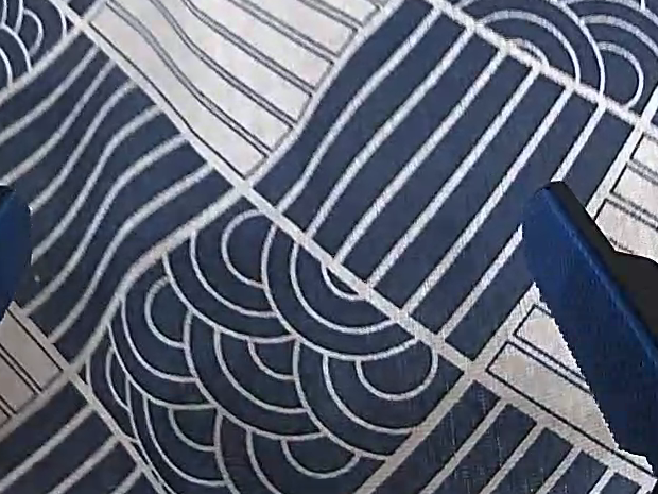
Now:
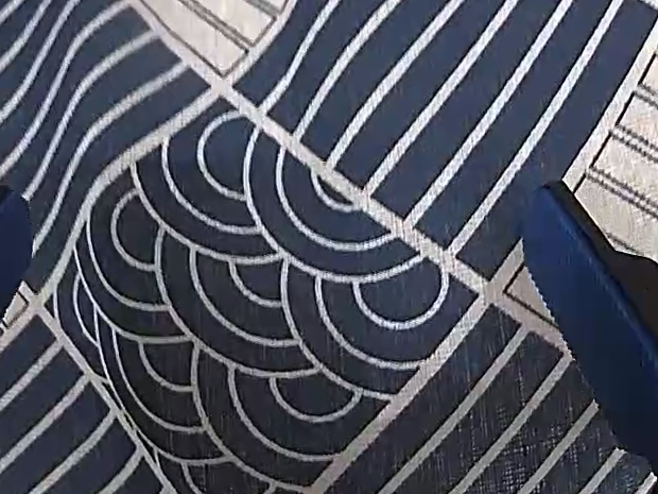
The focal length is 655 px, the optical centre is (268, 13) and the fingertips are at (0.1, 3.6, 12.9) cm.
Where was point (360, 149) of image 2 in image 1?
[364, 247]
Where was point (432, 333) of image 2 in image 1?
[423, 403]
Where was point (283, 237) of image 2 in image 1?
[295, 321]
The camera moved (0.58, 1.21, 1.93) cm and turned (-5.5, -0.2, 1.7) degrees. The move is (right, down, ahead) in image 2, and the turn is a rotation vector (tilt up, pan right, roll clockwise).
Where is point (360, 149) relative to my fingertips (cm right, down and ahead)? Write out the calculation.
Match in image 1: (364, 247)
Lens distortion: too large to triangulate
Depth by eye ≈ 13.0 cm
Right of the camera = (x - centre x) * depth / focal length = (360 - 268) * 13.0 / 655 = 1.8 cm
Down from the camera = (y - centre y) * depth / focal length = (149 - 13) * 13.0 / 655 = 2.7 cm
From the fingertips = (right, down, depth) - fingertips = (1.8, 2.7, 13.0) - (0.1, 3.6, 12.9) = (1.7, -0.9, 0.1) cm
Between the fingers? yes
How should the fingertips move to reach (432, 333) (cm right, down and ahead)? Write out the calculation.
Match in image 1: (423, 403)
Lens distortion: too large to triangulate
Depth by eye ≈ 10.9 cm
Right of the camera ≈ 3.0 cm
Down from the camera ≈ 6.0 cm
From the fingertips = (right, down, depth) - fingertips = (3.0, 6.0, 10.9) - (0.1, 3.6, 12.9) = (2.9, 2.4, -2.0) cm
Between the fingers? maybe
